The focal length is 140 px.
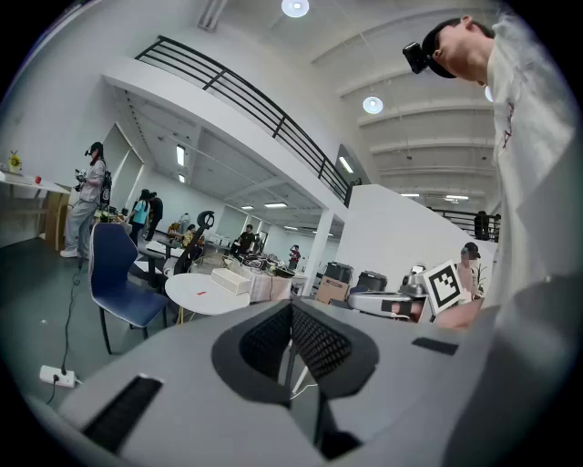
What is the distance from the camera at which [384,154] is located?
4.95 metres

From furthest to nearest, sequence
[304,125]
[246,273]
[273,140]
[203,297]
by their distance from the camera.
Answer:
[304,125]
[273,140]
[246,273]
[203,297]

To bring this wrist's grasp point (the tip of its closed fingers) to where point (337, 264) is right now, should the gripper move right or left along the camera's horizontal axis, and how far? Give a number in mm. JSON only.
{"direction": "right", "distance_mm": 1118}

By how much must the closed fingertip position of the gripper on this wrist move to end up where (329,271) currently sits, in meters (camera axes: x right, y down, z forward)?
(0.936, 0.885, 3.089)

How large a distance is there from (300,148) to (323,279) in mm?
3105

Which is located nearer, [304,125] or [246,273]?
[246,273]

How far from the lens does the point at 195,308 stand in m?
0.49

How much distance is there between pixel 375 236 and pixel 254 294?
3515 millimetres

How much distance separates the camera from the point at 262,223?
6535mm

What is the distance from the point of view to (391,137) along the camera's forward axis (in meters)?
4.15

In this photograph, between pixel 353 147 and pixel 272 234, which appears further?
pixel 272 234

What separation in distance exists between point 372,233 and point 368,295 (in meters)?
4.03

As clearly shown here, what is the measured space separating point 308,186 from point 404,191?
6711 millimetres

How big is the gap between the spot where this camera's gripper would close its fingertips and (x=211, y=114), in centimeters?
257.0

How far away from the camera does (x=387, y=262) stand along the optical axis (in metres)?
3.11

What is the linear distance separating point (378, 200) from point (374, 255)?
171.9 cm

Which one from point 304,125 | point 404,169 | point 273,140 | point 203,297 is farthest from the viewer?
point 404,169

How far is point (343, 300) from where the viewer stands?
2576 millimetres

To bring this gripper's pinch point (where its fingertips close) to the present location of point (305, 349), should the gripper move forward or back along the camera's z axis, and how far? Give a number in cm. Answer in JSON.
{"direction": "back", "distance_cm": 3.1}

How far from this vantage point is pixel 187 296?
55.1 cm

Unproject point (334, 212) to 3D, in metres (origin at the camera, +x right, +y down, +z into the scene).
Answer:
(1.253, -0.582, 3.755)

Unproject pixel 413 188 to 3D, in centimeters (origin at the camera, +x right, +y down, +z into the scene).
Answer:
(671.1, -242.7, 586.3)

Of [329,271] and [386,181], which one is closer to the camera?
[329,271]

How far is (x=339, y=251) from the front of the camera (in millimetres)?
3992

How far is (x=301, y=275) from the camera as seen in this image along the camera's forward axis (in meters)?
3.31

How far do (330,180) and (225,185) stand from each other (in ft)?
12.40

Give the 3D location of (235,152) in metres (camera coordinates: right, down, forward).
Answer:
(-1.220, -1.782, 2.699)
